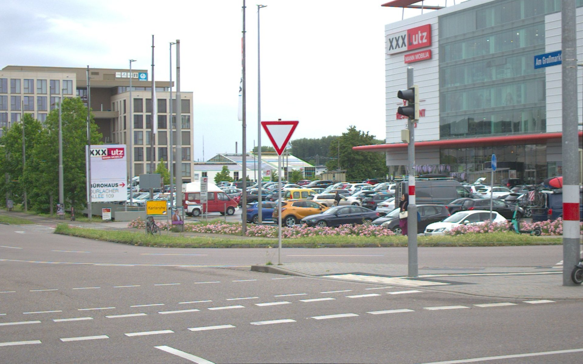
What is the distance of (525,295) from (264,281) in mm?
6230

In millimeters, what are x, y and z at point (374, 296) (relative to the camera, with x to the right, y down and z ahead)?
(1210, 1670, 14822)

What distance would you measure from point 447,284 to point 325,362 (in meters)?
7.75

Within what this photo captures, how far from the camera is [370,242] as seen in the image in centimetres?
3308

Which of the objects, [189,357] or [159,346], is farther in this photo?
[159,346]

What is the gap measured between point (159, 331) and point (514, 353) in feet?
14.1

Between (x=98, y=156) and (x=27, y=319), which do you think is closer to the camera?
(x=27, y=319)

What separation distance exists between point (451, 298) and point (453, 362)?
5.08 metres

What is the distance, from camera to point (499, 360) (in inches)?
355

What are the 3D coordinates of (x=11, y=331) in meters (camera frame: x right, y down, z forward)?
(-3.29, 1.80, 12.29)

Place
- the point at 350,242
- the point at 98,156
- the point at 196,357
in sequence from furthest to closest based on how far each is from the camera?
the point at 98,156
the point at 350,242
the point at 196,357

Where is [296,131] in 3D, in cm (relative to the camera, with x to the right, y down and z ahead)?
(13, -97, 2158)

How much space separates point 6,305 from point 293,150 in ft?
25.7

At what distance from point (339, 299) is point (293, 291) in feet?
5.78

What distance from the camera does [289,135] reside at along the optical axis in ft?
70.9

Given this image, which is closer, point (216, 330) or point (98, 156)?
point (216, 330)

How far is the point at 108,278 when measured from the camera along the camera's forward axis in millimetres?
21044

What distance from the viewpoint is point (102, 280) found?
20.6 metres

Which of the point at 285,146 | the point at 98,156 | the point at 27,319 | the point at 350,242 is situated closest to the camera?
the point at 27,319

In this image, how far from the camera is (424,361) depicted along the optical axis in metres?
9.04

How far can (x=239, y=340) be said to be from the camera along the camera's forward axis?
10.8 m

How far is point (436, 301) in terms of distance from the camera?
13665 millimetres

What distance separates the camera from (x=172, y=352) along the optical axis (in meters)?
10.2
